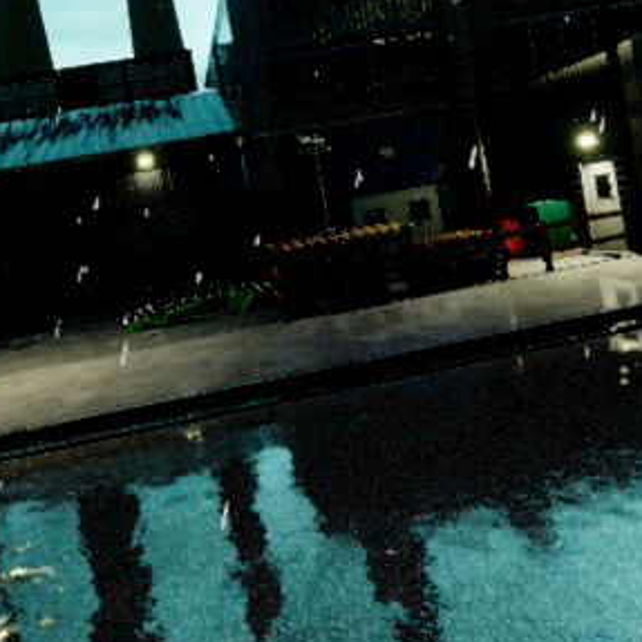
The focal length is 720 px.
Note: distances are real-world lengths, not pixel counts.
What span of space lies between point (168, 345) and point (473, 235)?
24.5 feet

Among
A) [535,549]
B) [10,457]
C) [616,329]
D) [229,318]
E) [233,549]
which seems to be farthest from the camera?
[229,318]

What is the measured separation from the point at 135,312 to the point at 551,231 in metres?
13.1

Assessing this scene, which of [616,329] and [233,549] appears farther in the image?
[616,329]

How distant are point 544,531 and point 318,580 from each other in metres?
1.81

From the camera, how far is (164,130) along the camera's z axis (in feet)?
80.9

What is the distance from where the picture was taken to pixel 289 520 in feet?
22.6

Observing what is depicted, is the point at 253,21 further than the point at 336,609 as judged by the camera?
Yes

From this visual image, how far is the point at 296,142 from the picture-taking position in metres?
23.1

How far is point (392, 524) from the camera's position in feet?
21.4

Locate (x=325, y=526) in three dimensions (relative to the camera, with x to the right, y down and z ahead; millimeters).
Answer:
(4, 1765, 6659)

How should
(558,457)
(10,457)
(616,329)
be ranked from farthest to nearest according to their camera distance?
1. (616,329)
2. (10,457)
3. (558,457)

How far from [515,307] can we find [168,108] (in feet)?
61.4

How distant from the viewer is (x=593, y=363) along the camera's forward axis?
33.9 ft

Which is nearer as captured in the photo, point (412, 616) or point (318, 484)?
point (412, 616)

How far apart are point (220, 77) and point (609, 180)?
689 inches

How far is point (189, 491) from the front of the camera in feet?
26.2

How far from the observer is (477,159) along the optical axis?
2312 cm

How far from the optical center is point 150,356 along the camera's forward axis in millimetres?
14856

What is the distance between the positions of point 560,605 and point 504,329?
7.17m

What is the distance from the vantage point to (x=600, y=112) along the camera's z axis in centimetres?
1827

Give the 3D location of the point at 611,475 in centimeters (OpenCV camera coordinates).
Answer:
(253, 130, 684)

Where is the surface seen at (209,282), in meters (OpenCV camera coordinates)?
(-3.91, -1.41, 24.33)
